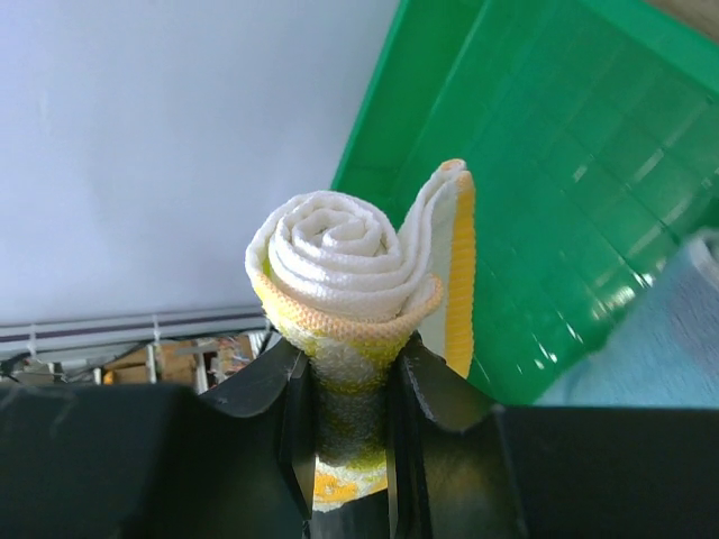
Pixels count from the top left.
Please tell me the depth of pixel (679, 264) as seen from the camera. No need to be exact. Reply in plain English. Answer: The camera sees pixel (679, 264) at a depth of 201 mm.
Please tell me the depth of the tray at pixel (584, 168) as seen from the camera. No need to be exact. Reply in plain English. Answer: The camera sees the tray at pixel (584, 168) at a depth of 243 mm.
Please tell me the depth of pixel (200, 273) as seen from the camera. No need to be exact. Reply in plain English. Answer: The camera sees pixel (200, 273) at a depth of 523 mm.
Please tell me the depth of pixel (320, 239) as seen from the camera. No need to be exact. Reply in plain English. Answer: The camera sees pixel (320, 239) at a depth of 115 mm.
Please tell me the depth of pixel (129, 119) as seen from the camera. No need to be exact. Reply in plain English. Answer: The camera sees pixel (129, 119) at a depth of 337 mm.
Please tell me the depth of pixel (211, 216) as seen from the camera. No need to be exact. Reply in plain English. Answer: The camera sees pixel (211, 216) at a depth of 452 mm.
